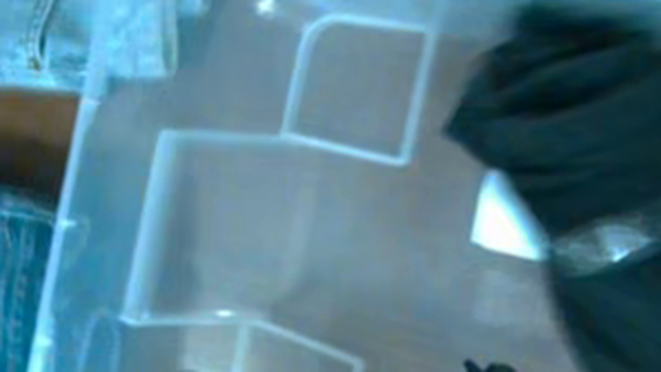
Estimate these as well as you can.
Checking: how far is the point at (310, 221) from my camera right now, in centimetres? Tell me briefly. Approximately 40.0 cm.
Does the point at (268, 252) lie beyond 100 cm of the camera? No.
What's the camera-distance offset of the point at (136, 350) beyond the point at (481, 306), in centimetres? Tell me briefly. Roughly 9.6 cm farther from the camera.
